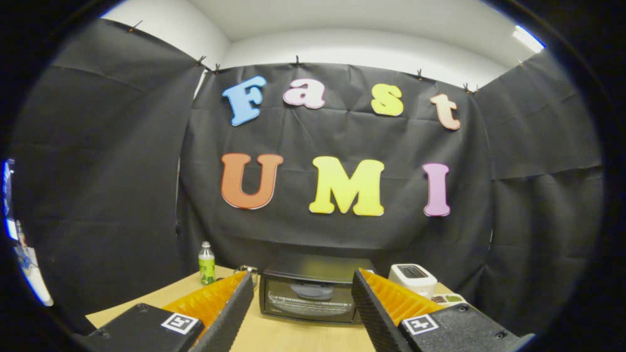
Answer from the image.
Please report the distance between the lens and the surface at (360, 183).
92.2 cm
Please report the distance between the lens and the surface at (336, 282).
43.3 cm
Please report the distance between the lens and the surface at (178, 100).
83.8 cm
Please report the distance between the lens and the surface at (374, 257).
81.6 cm
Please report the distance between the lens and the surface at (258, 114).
103.4 cm
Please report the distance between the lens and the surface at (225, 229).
86.7 cm
